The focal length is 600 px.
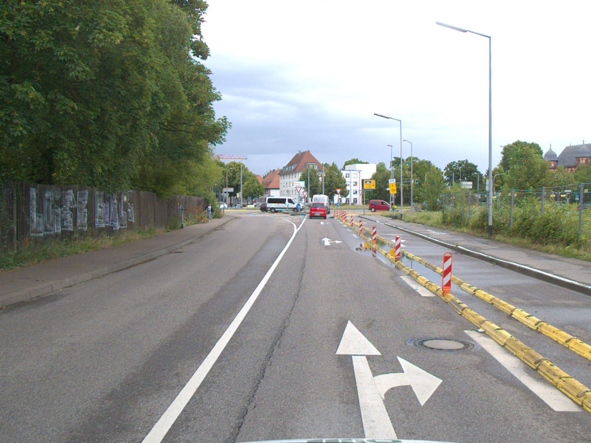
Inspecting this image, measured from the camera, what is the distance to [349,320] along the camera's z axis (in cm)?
756

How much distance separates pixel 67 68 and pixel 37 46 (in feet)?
3.66

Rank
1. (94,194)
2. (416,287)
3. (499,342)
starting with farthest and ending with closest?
1. (94,194)
2. (416,287)
3. (499,342)

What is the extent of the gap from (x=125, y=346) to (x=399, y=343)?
2899 mm

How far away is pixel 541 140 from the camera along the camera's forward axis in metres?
40.7

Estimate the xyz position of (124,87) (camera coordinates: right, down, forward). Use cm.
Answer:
(-378, -282, 1336)

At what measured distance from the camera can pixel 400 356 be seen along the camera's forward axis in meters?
5.86

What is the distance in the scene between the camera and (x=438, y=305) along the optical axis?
8785 millimetres

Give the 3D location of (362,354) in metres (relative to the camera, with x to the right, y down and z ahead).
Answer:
(0.66, 1.25, 5.85)

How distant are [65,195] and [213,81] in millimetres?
9483

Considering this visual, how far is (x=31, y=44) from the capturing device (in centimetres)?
1098

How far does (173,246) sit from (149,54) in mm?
9264

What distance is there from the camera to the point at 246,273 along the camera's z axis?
41.6 ft

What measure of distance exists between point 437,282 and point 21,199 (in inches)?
438

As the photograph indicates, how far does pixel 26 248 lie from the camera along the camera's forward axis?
14.5 metres

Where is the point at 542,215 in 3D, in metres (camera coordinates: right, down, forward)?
(8.63, -0.20, 20.52)

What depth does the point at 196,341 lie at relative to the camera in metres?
6.44

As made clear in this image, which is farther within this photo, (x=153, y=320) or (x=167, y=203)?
(x=167, y=203)

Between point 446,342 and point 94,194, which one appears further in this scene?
point 94,194

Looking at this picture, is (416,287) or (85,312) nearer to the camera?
(85,312)

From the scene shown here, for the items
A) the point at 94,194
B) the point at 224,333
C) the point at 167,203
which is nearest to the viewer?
the point at 224,333

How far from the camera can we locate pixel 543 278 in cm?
1210

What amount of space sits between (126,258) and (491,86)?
1731cm
